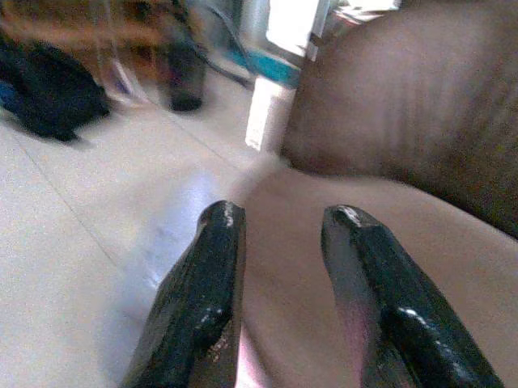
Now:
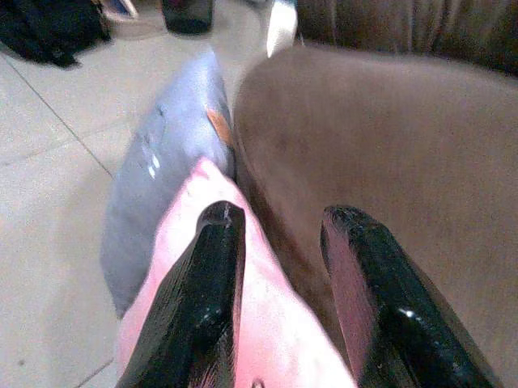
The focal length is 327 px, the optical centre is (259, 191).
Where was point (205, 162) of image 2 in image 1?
hidden
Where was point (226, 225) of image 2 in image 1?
on the gripper
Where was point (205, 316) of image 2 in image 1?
on the gripper
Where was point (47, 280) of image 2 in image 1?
[47, 358]
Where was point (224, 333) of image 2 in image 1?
on the gripper
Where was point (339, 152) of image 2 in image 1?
[301, 285]
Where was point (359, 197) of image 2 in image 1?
[313, 325]
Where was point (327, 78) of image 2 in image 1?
[297, 214]
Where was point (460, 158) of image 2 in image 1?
hidden
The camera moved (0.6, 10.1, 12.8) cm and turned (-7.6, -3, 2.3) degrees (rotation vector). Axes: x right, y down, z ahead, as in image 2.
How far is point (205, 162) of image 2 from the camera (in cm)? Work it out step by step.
Same point in image 1: hidden, so can't triangulate
Estimated depth ≈ 34.0 cm
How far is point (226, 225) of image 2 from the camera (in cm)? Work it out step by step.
Same point in image 1: it moves with the camera, so can't triangulate
Estimated depth ≈ 8.0 cm
